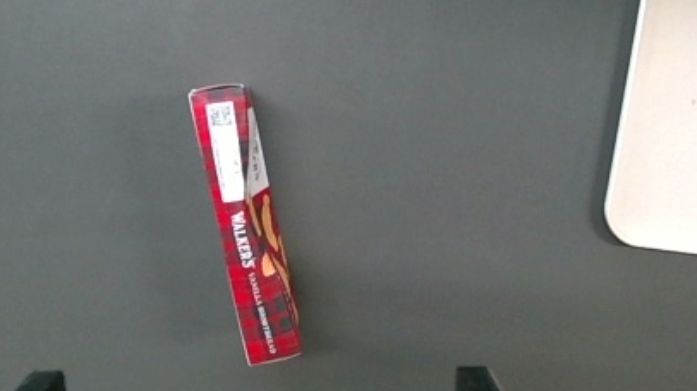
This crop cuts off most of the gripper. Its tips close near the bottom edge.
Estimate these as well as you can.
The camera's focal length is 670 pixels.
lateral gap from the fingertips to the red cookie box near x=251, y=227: Left 0.026 m
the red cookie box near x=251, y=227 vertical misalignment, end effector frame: Down 0.052 m
